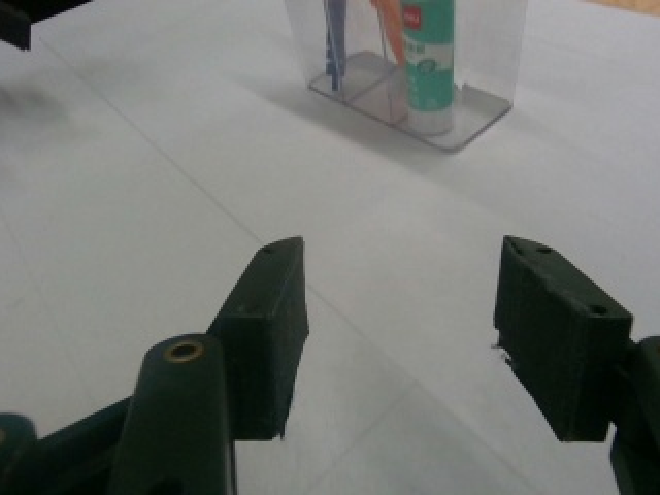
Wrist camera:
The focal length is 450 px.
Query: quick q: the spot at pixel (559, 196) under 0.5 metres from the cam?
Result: Yep
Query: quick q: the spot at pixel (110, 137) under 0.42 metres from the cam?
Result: Yep
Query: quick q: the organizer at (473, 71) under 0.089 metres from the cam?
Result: Nope
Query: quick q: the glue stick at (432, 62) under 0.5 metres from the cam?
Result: Yep
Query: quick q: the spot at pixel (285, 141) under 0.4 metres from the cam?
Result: Yep
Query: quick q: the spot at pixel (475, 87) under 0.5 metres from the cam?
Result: Yep
